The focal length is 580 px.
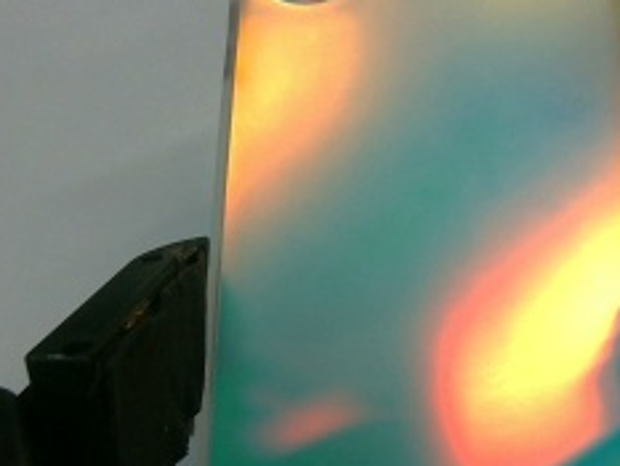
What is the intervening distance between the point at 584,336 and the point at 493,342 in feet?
0.045

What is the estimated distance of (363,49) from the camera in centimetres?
8.9

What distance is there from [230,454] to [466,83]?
6.3 centimetres

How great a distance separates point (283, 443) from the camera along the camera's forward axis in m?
0.079

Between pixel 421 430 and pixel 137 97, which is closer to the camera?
pixel 421 430

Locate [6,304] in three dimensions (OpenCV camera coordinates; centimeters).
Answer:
(-9.9, 2.4, 20.2)

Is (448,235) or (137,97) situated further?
(137,97)

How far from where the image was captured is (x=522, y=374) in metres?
0.076

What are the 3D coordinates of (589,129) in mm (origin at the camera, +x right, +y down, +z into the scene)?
(41, -15, 81)

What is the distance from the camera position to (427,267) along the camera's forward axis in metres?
0.079

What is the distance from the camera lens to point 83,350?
68 millimetres

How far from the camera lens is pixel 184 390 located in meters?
0.080

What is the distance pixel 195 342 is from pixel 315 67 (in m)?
0.044

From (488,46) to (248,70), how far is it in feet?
0.120

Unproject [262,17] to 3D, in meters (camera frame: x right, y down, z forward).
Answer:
(-0.007, -0.034, 0.093)

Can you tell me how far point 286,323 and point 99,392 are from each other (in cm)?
2.5

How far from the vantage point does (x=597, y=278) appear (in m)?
0.076

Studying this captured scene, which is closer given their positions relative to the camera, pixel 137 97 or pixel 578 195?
pixel 578 195

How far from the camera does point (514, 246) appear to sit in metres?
0.078

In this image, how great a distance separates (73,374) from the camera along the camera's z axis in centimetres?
6.6
